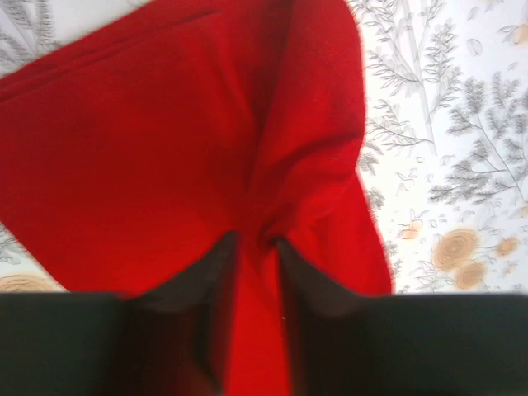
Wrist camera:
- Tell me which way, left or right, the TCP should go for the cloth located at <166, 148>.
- left
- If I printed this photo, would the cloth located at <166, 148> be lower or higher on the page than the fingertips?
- higher
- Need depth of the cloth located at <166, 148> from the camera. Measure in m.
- roughly 0.166 meters
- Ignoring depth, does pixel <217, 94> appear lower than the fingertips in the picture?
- no
